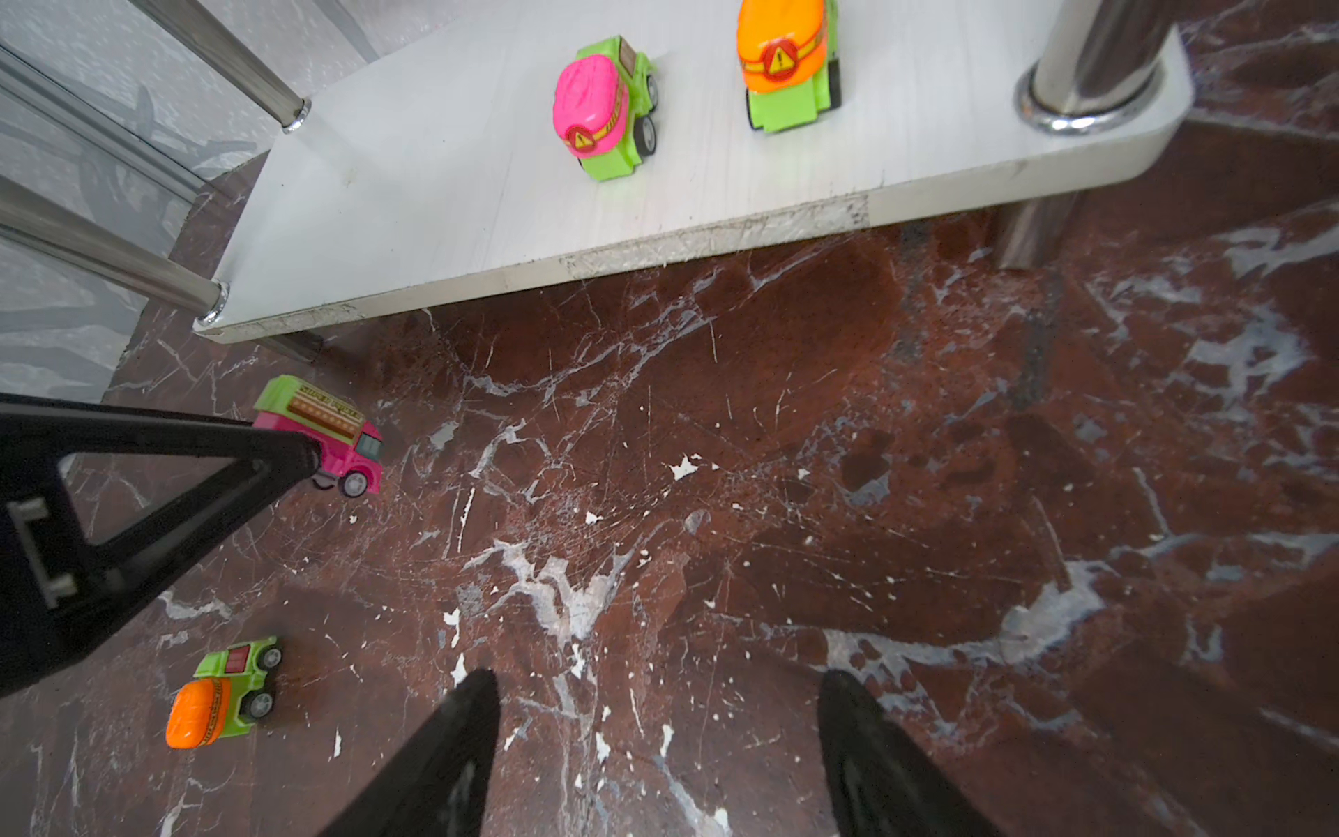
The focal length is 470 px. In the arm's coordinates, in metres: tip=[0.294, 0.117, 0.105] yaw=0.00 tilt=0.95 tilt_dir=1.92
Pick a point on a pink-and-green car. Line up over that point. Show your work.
Pink-and-green car: pixel (607, 97)
Going straight down, the gripper lands at: (757, 666)
Gap right in the picture ≈ -0.013 m
Gap up in the picture ≈ 0.172 m
Picture right, in the arm's axes = (cos(yaw), sin(yaw)) = (cos(0.00), sin(0.00)) = (1.000, 0.000)
Picture up, in the arm's axes = (-sin(yaw), cos(yaw)) = (0.000, 1.000)
Move = gap right * picture right + gap up * picture up = -0.013 * (1.000, 0.000) + 0.172 * (0.000, 1.000) = (-0.013, 0.172) m
New position = tip + move = (0.294, 0.117) + (-0.013, 0.172) = (0.281, 0.289) m
Distance to move = sqrt((-0.013)^2 + 0.172^2) = 0.172 m
Lined up before moving (within 0.02 m)? 0.172 >= 0.02, so no
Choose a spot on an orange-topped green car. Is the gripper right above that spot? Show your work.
Orange-topped green car: pixel (788, 30)
Going straight down, the gripper lands at: (757, 666)
Gap right in the picture ≈ 0.047 m
Gap up in the picture ≈ 0.157 m
Picture right, in the arm's axes = (cos(yaw), sin(yaw)) = (cos(0.00), sin(0.00)) = (1.000, 0.000)
Picture up, in the arm's axes = (-sin(yaw), cos(yaw)) = (0.000, 1.000)
Move = gap right * picture right + gap up * picture up = 0.047 * (1.000, 0.000) + 0.157 * (0.000, 1.000) = (0.047, 0.157) m
New position = tip + move = (0.294, 0.117) + (0.047, 0.157) = (0.341, 0.274) m
Distance to move = sqrt(0.047^2 + 0.157^2) = 0.164 m
Lined up (within 0.02 m)? 0.164 >= 0.02, so no
